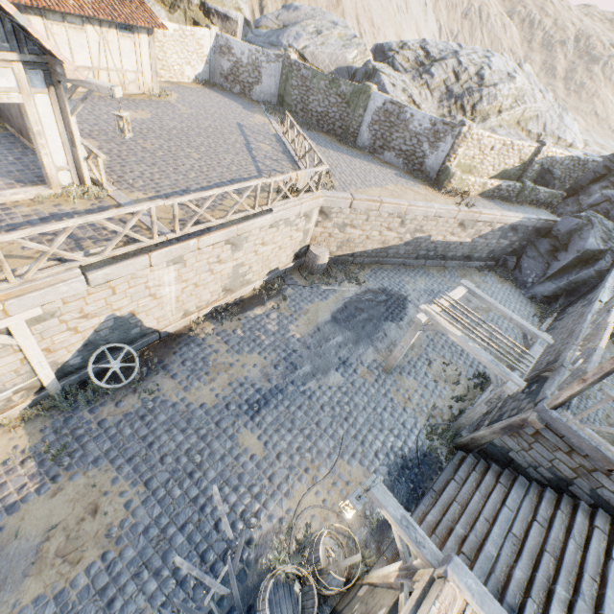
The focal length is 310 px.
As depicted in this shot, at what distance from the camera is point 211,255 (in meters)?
9.54

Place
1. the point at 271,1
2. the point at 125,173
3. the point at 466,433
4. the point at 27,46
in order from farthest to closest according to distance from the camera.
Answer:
the point at 271,1 → the point at 125,173 → the point at 466,433 → the point at 27,46

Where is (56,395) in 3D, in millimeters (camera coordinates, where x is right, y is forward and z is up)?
(-6263, 7664, -2215)

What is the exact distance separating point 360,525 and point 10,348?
8.72 meters

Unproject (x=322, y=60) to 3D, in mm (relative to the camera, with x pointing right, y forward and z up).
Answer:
(1084, 21031, 16858)

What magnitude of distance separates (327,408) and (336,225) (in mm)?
8158

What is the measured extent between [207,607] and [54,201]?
33.3ft

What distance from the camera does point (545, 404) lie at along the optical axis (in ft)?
23.4

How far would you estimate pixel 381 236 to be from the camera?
49.6 feet

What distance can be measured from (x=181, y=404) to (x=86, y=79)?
8.23 m

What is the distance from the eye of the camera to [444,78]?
2208 cm

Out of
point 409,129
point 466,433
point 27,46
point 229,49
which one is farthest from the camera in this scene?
point 229,49

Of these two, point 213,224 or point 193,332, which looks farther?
point 193,332

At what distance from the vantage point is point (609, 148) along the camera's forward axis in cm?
7881

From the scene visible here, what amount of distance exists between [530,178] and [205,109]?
2033cm

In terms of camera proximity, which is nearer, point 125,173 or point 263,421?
point 263,421

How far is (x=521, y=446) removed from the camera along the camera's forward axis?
788cm

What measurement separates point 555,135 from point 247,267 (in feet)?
87.0

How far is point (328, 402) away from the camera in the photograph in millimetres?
9609

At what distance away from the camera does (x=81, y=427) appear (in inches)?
295

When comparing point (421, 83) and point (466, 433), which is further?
point (421, 83)

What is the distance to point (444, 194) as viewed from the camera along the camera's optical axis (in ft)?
54.5

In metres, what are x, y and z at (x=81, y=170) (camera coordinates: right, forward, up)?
(-6.29, 8.55, 3.81)
